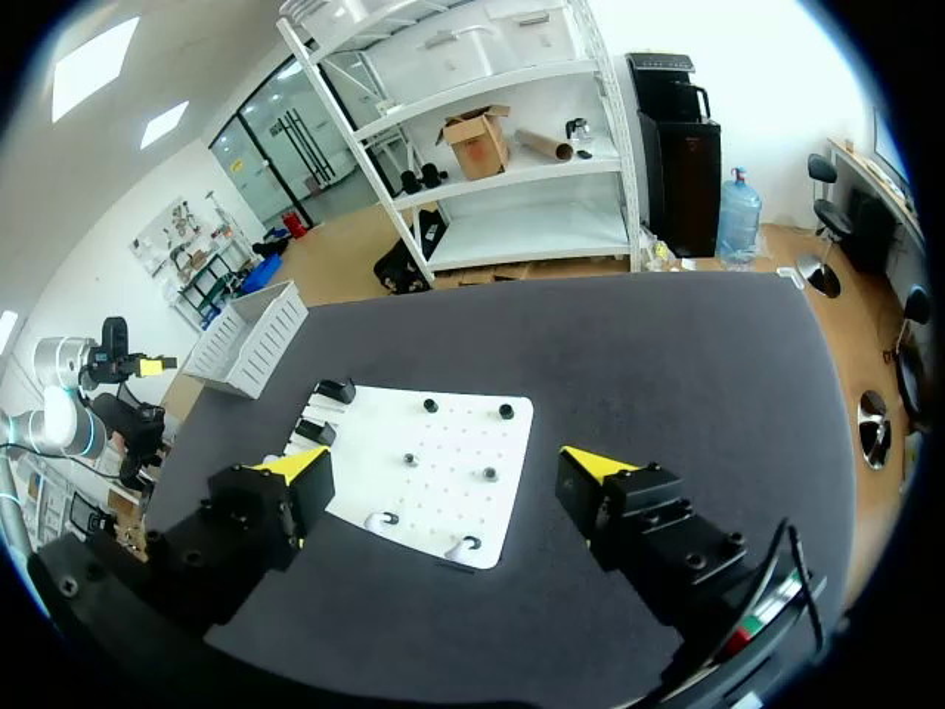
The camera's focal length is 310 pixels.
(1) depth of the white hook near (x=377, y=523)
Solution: 23cm
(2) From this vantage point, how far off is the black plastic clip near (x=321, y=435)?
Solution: 31cm
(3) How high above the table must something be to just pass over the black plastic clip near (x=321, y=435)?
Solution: 4cm
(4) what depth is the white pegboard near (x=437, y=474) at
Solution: 27cm
